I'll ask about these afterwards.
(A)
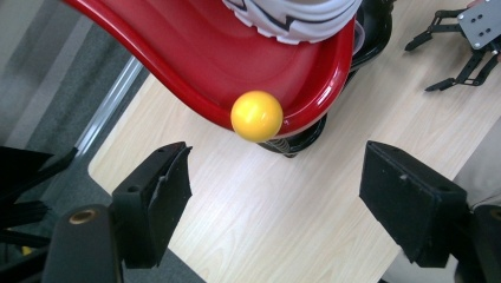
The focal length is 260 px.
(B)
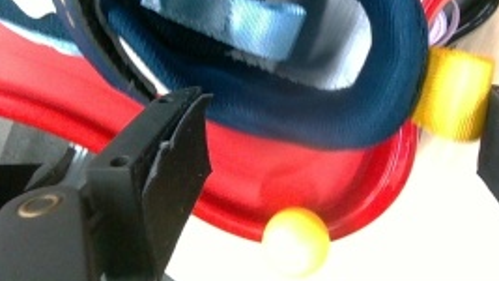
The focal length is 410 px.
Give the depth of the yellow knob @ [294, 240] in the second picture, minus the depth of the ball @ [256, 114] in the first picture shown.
3.4 cm

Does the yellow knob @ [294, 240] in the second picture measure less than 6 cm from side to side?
yes

